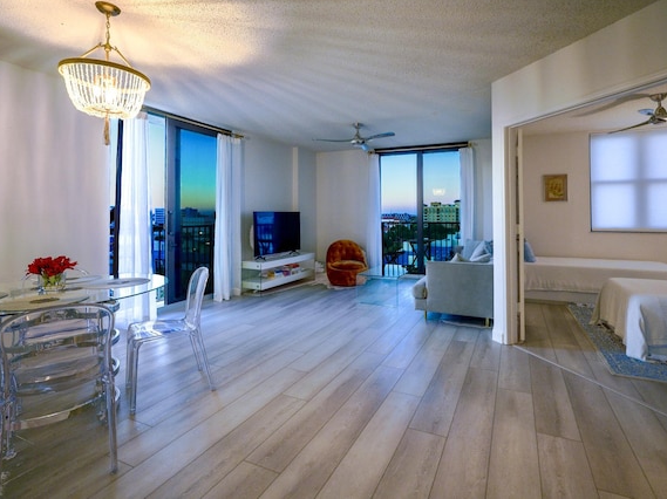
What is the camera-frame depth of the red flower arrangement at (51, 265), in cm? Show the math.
Opposite edges: (26, 268), (77, 264)
Real span across the view ≈ 32.0 cm
Apparent span = √((77 - 26)² + (268 - 264)²) = 51 px
Focal length ≈ 340 px
Depth = focal length · real span / apparent span = 340 · 32.0 / 51 = 213.3 cm
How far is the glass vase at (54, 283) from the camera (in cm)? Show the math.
Opposite edges: (39, 282), (65, 282)
Real span across the view ≈ 17.1 cm
Apparent span = 65 - 39 = 26 px
Depth = focal length · real span / apparent span = 340 · 17.1 / 26 = 223.6 cm
